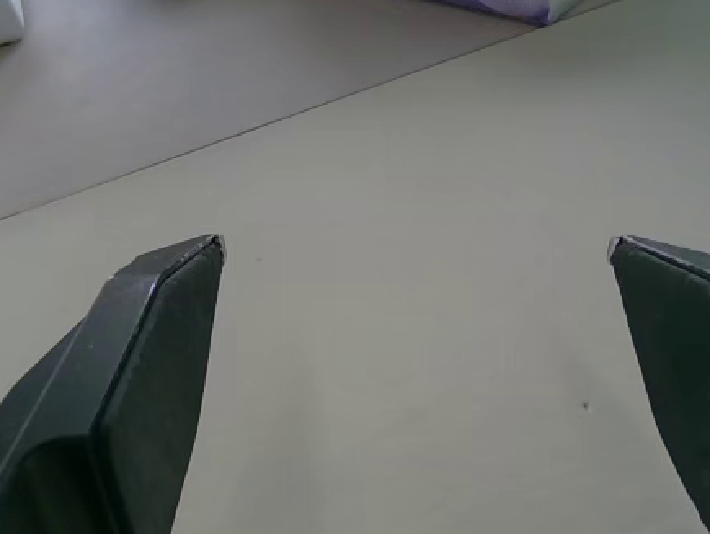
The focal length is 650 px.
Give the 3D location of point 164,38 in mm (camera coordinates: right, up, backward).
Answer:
(-96, 116, -318)

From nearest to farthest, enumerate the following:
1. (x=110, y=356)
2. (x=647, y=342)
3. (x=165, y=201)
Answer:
(x=110, y=356), (x=647, y=342), (x=165, y=201)

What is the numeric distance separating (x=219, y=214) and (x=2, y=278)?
0.076 metres

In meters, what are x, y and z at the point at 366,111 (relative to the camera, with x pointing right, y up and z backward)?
(0.004, 0.060, -0.243)

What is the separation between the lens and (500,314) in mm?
164

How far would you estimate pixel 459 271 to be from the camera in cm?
17.9

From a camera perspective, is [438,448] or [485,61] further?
[485,61]

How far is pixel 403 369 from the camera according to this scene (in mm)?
159

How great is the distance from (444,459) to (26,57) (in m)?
0.312

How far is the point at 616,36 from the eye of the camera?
0.825ft

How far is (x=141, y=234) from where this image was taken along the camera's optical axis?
8.61 inches

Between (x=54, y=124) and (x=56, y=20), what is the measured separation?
0.127 m

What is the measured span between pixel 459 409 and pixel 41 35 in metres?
0.328

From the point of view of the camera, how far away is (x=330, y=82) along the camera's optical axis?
0.856 ft

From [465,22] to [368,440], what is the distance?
0.202 m

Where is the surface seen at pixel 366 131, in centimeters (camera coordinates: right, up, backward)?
(0.4, 5.0, -23.5)

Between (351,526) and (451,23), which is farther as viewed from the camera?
(451,23)

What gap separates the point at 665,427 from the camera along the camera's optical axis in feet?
0.293

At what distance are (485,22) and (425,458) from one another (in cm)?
20.4

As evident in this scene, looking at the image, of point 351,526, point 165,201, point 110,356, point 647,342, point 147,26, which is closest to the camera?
point 110,356

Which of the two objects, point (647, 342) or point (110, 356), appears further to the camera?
point (647, 342)

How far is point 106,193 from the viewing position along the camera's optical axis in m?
0.238

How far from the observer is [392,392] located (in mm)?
154
